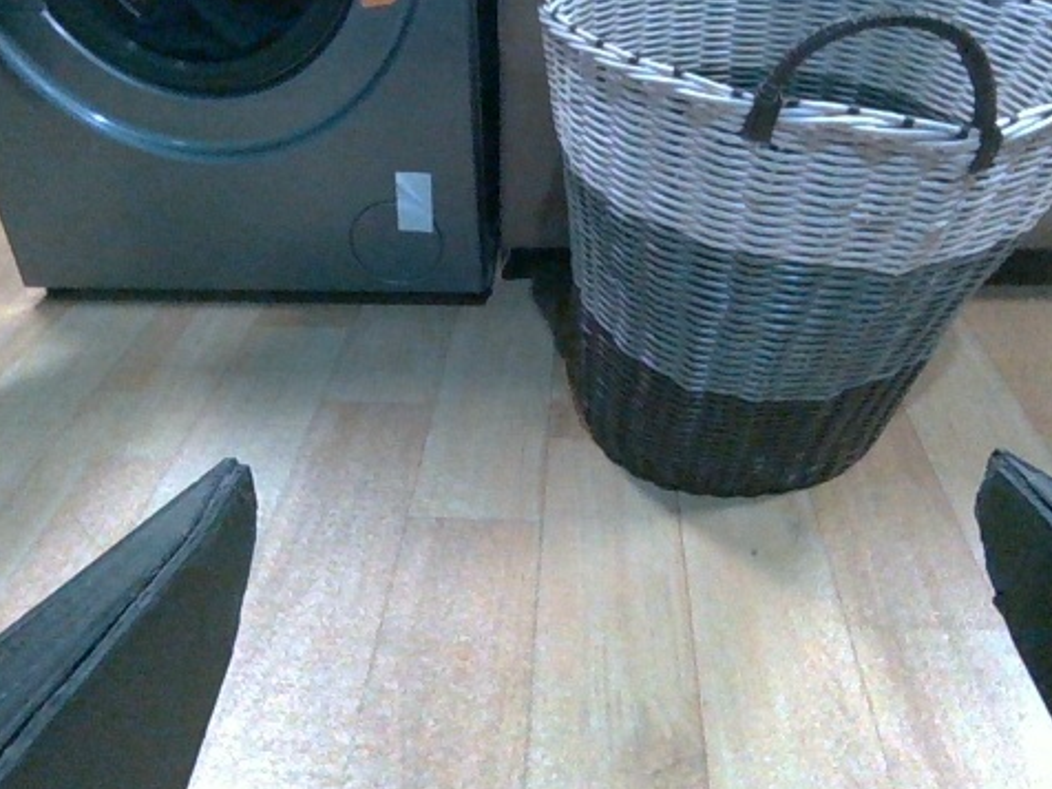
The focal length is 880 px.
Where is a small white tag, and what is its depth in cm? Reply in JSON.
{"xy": [414, 186], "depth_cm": 94.9}
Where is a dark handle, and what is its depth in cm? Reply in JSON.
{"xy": [761, 116], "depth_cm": 54.4}
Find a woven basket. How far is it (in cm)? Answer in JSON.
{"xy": [781, 242], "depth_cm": 60.7}
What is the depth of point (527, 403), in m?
0.923
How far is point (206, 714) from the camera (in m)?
0.089
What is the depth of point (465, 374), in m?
0.967
